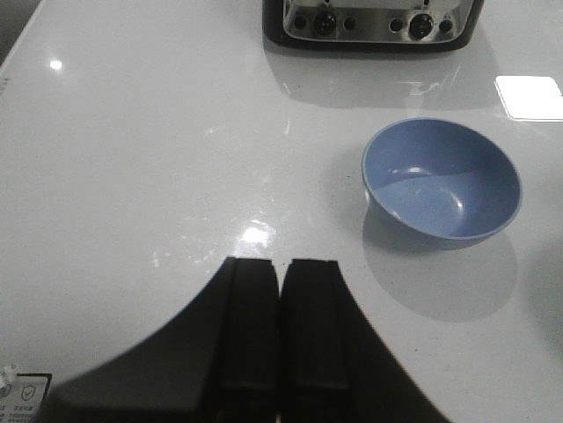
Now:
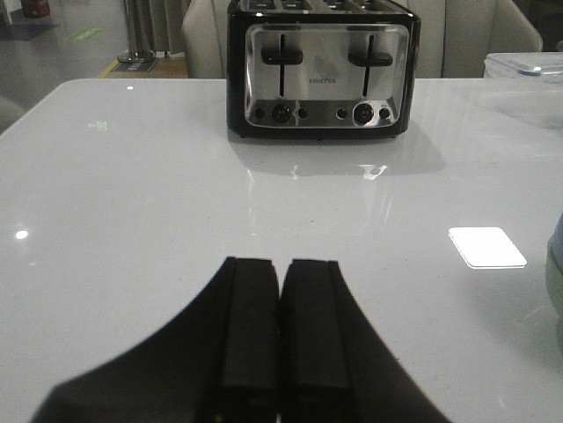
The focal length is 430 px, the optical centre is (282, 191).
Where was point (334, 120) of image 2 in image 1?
[386, 33]
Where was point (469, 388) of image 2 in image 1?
[479, 383]
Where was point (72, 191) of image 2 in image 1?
[106, 121]
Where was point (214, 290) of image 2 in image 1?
on the gripper
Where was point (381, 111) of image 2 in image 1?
[442, 23]
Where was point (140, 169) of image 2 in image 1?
[171, 91]
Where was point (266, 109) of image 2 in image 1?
[308, 18]
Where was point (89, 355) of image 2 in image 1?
[142, 324]
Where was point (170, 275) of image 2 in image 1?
[208, 237]
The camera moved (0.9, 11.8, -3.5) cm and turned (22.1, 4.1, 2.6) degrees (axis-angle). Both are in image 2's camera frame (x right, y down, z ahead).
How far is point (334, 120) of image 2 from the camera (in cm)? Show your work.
Match in image 1: (386, 33)
Lens distortion: small
With the camera's turn undone = (386, 33) rotated by (-22.1, -4.1, -2.6) degrees = (345, 203)
Parallax in y = 203 − 120 = 83 px
Pixels from centre = 203 − 191 = 12 px
Depth = (focal length × move down − pixels from centre × move ahead) ÷ parallax = (430 × 11.8 − 12 × (-3.5)) ÷ 83 = (5074 − (-42)) ÷ 83 = 5116 ÷ 83 = 61.6 cm
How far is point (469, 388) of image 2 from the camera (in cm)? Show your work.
Match in image 1: (479, 383)
Lens distortion: small
With the camera's turn undone = (479, 383) rotated by (-22.1, -4.1, -2.6) degrees = (510, 612)
Parallax in y = 612 − 388 = 224 px
Pixels from centre = 612 − 191 = 421 px
Depth = (focal length × move down − pixels from centre × move ahead) ÷ parallax = (430 × 11.8 − 421 × (-3.5)) ÷ 224 = (5074 − (-1473.5)) ÷ 224 = 6547.5 ÷ 224 = 29.2 cm
